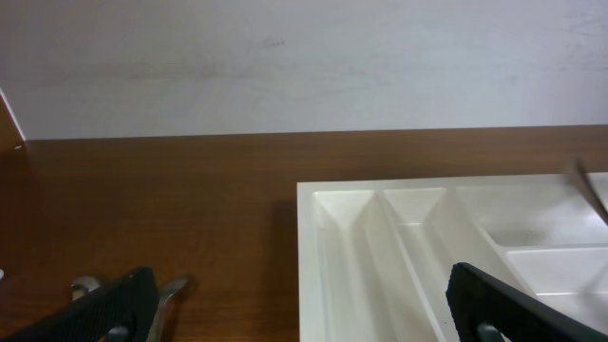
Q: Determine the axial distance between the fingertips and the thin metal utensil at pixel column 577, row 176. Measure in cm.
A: 25.3 cm
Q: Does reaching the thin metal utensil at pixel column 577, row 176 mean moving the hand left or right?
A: right
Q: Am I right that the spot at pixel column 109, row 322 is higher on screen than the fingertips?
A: no
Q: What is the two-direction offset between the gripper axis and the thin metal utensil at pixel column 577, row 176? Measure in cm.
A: 32.3 cm right and 9.2 cm down
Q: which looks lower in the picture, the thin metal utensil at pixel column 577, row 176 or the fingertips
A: the fingertips
